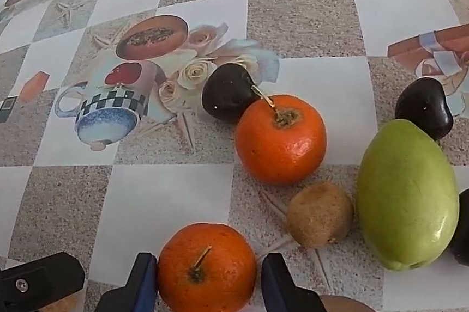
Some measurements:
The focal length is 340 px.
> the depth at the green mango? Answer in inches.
3.6 in or so.
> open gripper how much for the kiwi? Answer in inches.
Best guess: 1.0 in.
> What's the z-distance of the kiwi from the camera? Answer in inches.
Around 4.3 in.
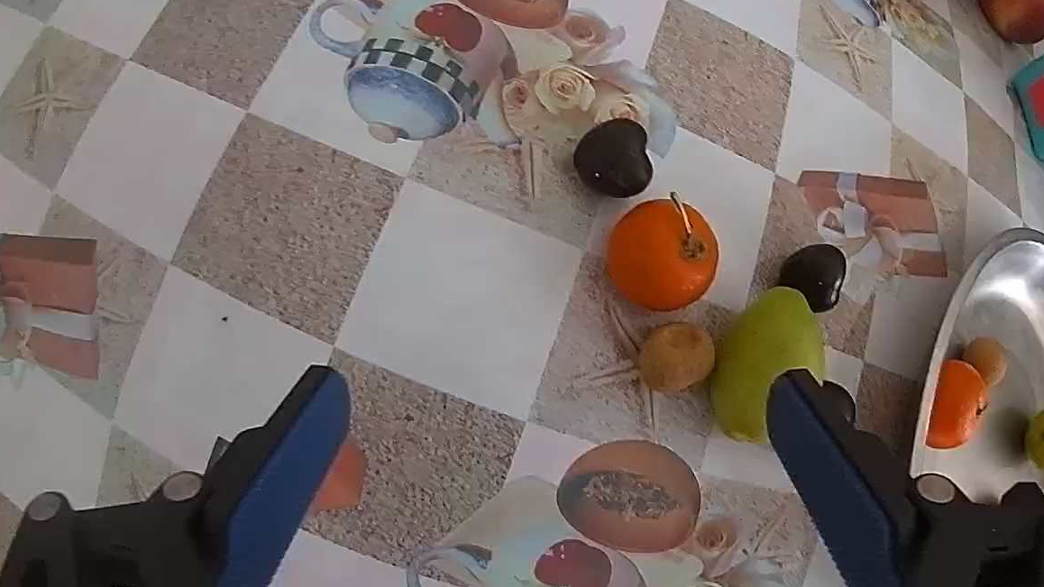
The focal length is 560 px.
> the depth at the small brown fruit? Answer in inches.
6.5 in or so.
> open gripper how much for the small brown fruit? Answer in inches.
Best guess: 1.0 in.
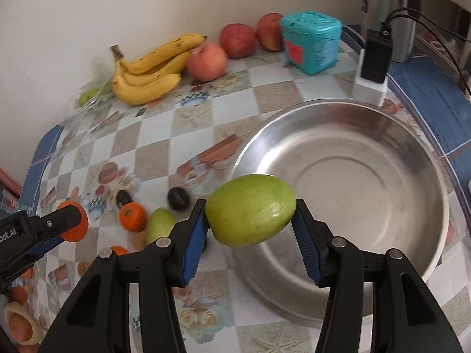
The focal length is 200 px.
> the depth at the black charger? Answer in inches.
8.1 in or so.
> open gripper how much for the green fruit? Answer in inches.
Best guess: 1.9 in.
